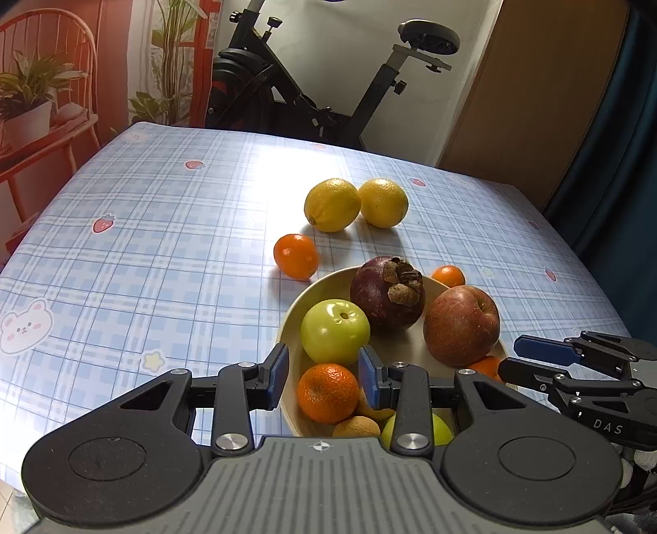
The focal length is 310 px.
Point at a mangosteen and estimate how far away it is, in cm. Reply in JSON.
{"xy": [386, 294], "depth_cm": 21.4}
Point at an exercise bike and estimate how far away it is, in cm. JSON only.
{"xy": [302, 98], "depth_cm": 83.1}
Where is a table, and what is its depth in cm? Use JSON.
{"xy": [164, 247], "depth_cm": 26.5}
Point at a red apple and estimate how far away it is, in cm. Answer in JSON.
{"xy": [462, 325], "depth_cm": 20.5}
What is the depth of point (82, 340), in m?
0.18
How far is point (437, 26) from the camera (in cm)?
62.9
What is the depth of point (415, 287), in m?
0.21
